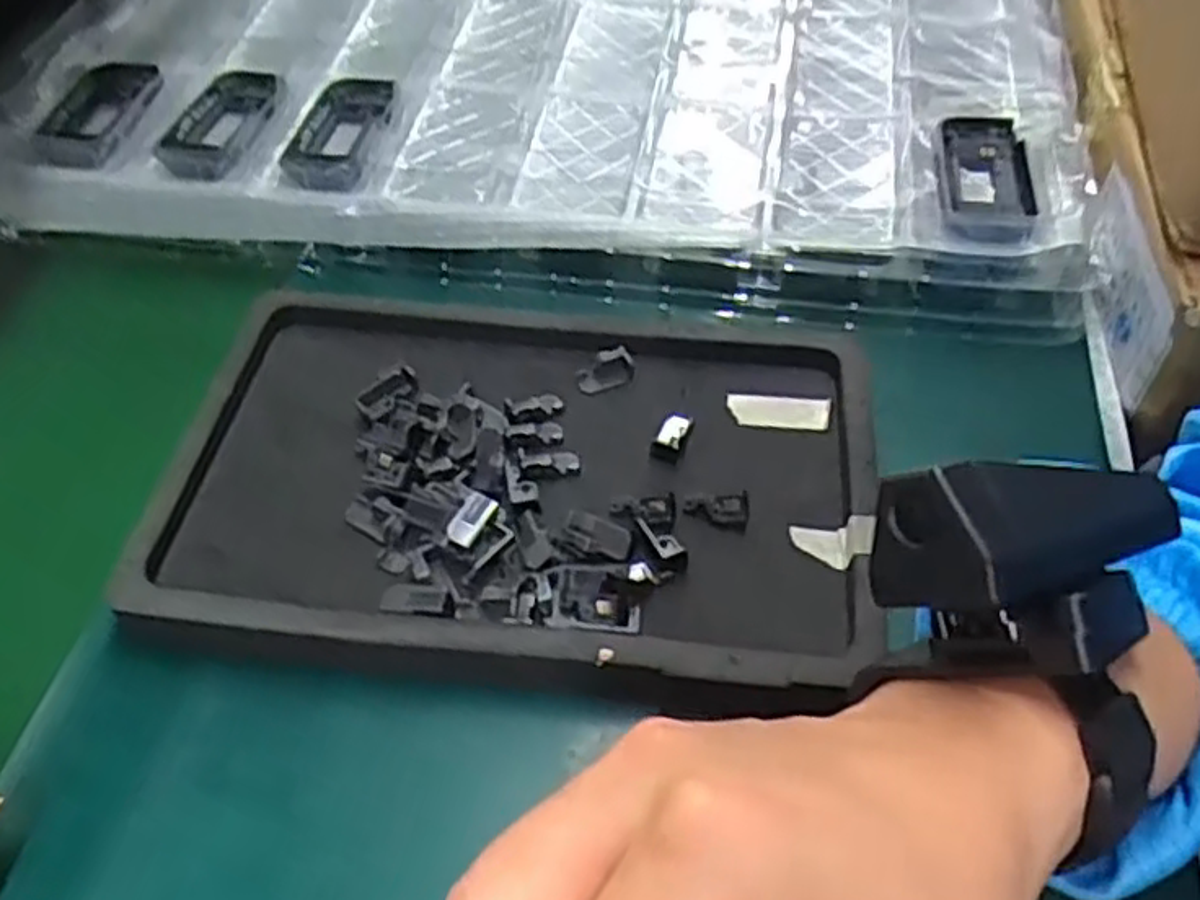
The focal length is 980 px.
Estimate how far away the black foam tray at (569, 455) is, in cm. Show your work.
Edge pixels: (119, 562), (887, 620)
Actual span ~ 27.7 cm
Apparent span = sqrt((887 - 119)**2 + (620 - 562)**2) = 770 px
Distance from the camera = focal length * actual span / apparent span = 980 * 27.7 / 770 = 35.3 cm
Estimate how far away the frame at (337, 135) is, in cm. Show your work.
Edge pixels: (364, 79), (310, 190)
Actual span ~ 5.7 cm
Apparent span = sqrt((364 - 310)**2 + (190 - 79)**2) = 123 px
Distance from the camera = focal length * actual span / apparent span = 980 * 5.7 / 123 = 45.4 cm
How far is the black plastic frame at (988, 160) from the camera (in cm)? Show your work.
Edge pixels: (995, 117), (995, 214)
Actual span ~ 4.3 cm
Apparent span = 214 - 117 = 97 px
Distance from the camera = focal length * actual span / apparent span = 980 * 4.3 / 97 = 43.4 cm
